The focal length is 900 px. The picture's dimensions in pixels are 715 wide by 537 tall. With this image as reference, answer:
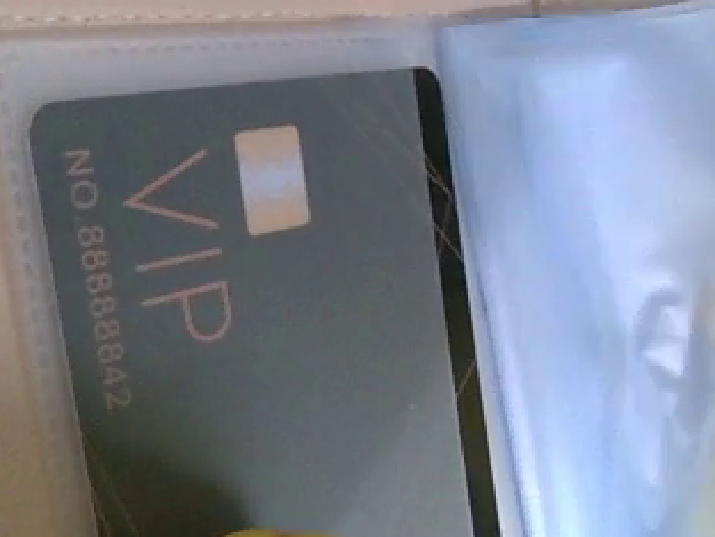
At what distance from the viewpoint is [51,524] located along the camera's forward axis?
0.274 feet

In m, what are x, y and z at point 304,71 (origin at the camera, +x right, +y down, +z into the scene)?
(-0.006, -0.023, 0.103)

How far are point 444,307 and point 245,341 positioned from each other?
29 mm

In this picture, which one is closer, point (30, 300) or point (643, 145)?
point (30, 300)

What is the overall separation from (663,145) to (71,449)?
98 millimetres

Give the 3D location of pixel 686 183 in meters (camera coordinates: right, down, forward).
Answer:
(0.050, -0.013, 0.142)

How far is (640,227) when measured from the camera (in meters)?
0.136

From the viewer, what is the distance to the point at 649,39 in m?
0.139

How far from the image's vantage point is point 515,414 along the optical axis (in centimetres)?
12.1

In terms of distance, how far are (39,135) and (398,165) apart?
0.044 meters

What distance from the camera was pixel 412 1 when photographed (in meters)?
0.126

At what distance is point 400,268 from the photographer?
0.361ft

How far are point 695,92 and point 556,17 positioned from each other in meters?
0.028

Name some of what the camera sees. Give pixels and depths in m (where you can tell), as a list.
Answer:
- grey VIP card (263, 316): 0.098 m
- loose clear sleeves (654, 316)

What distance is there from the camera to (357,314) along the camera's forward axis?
106 mm

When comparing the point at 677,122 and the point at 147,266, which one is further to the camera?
the point at 677,122

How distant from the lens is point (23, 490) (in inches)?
3.24

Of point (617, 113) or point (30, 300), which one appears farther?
point (617, 113)
